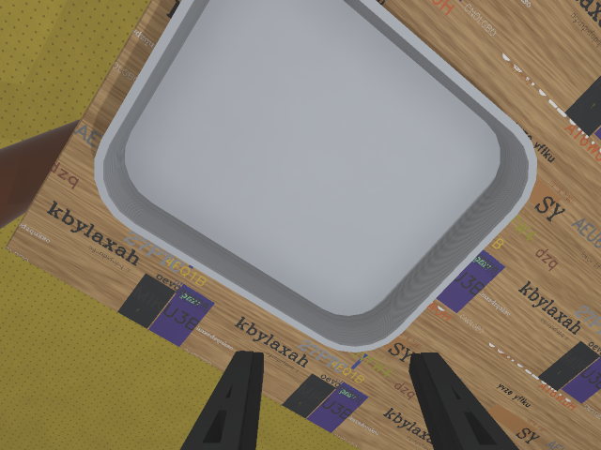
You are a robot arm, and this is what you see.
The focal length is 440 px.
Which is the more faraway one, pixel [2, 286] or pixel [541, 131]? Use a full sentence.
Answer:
Between pixel [2, 286] and pixel [541, 131], the greater distance from the camera belongs to pixel [2, 286].
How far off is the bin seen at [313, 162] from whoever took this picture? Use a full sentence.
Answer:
The depth at the bin seen at [313, 162] is 41.5 cm.
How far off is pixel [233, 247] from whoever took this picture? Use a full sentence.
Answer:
Along the camera's viewing axis, pixel [233, 247] is 44.5 cm out.
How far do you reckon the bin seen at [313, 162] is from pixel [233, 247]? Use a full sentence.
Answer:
The vector from the bin seen at [313, 162] to pixel [233, 247] has a length of 11.7 cm.
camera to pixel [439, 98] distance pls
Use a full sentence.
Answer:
Along the camera's viewing axis, pixel [439, 98] is 39.6 cm out.
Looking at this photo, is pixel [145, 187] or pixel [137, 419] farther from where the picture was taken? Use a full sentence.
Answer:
Measured from the camera, the farther of pixel [145, 187] and pixel [137, 419] is pixel [137, 419].
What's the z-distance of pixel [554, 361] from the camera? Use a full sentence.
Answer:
By my estimate, pixel [554, 361] is 51.8 cm from the camera.
